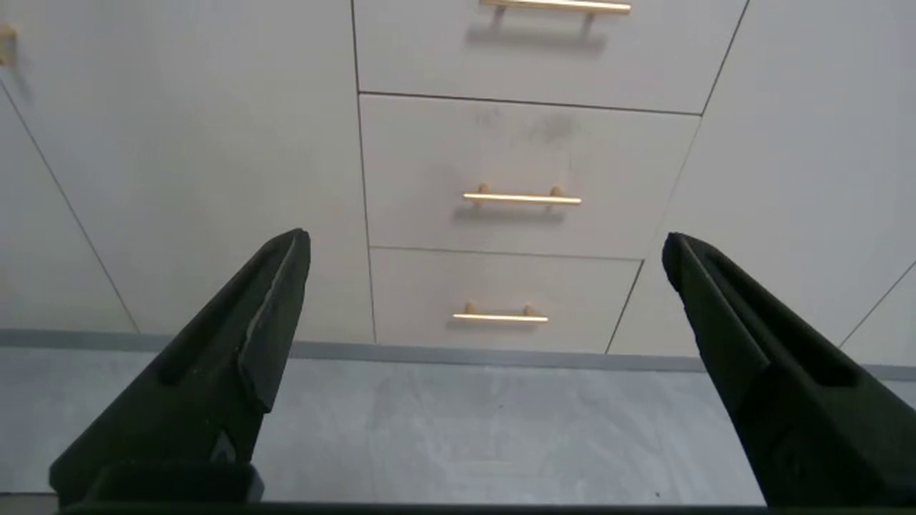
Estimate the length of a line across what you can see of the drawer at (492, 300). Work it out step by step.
Real span ≈ 41.3 cm
Edge pixels: (374, 295), (622, 307)
Span in the image = sqrt((622 - 374)^2 + (307 - 295)^2) = 248 px
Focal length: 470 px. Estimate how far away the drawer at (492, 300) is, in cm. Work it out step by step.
Distance from the camera = focal length * real span / span in the image = 470 * 41.3 / 248 = 78.3 cm
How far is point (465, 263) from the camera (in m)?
0.723
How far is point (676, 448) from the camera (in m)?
0.769
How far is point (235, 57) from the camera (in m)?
0.522
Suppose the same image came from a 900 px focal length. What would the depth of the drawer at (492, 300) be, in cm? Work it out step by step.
Distance from the camera = focal length * real span / span in the image = 900 * 41.3 / 248 = 149.9 cm
